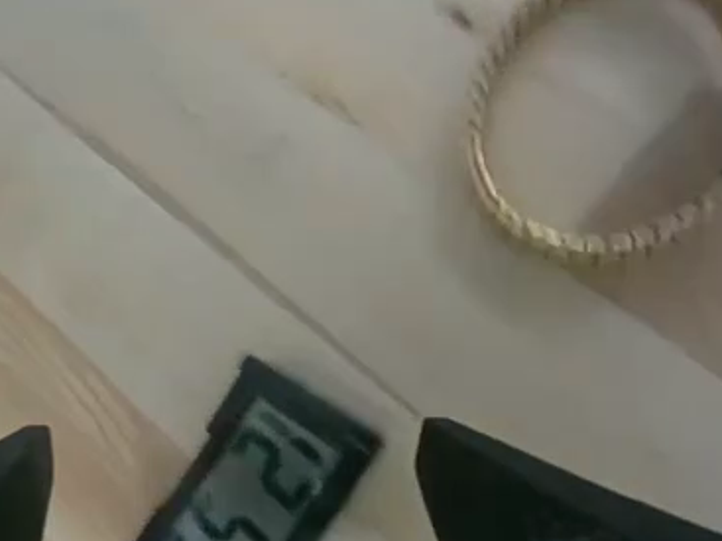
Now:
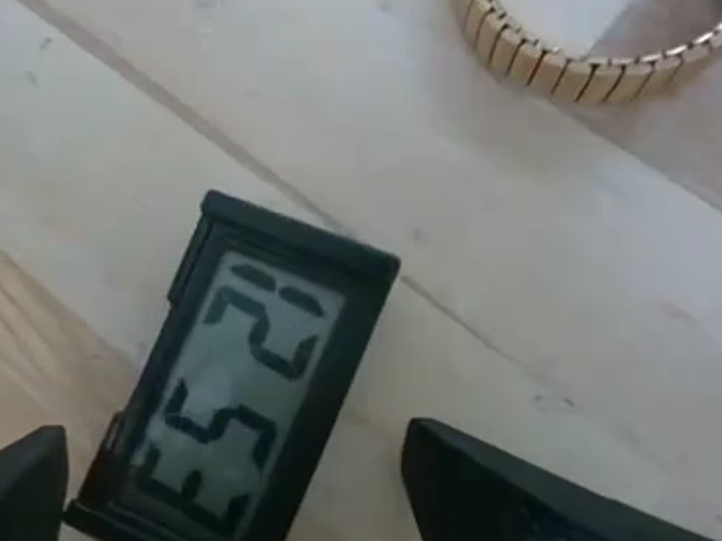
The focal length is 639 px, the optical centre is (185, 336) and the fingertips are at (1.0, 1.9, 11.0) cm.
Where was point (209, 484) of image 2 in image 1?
out of view
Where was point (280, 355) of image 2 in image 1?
[283, 488]
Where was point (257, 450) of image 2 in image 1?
out of view
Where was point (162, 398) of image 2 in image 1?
[193, 500]
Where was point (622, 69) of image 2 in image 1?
[596, 253]
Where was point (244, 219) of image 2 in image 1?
[270, 382]
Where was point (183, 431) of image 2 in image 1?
[204, 529]
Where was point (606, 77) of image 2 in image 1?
[585, 257]
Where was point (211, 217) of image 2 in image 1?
[246, 375]
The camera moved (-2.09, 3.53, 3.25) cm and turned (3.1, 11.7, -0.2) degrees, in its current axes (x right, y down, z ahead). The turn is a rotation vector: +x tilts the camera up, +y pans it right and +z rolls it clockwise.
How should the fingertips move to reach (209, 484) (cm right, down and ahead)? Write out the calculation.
Match in image 1: out of view, so can't triangulate
Depth by eye ≈ 10.7 cm
Right of the camera = (x - centre x) × depth / focal length = (209 - 185) × 10.7 / 639 = 0.4 cm
Down from the camera = (y - centre y) × depth / focal length = (484 - 336) × 10.7 / 639 = 2.5 cm
Offset = (right, down, depth) - fingertips = (0.4, 2.5, 10.7) - (1.0, 1.9, 11.0) = (-0.6, 0.6, -0.3) cm
Between the fingers? yes
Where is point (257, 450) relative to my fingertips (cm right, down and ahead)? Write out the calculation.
Match in image 1: out of view, so can't triangulate
Depth by eye ≈ 10.7 cm
Right of the camera = (x - centre x) × depth / focal length = (257 - 185) × 10.7 / 639 = 1.2 cm
Down from the camera = (y - centre y) × depth / focal length = (450 - 336) × 10.7 / 639 = 1.9 cm
Offset = (right, down, depth) - fingertips = (1.2, 1.9, 10.7) - (1.0, 1.9, 11.0) = (0.2, 0.0, -0.3) cm
Between the fingers? yes
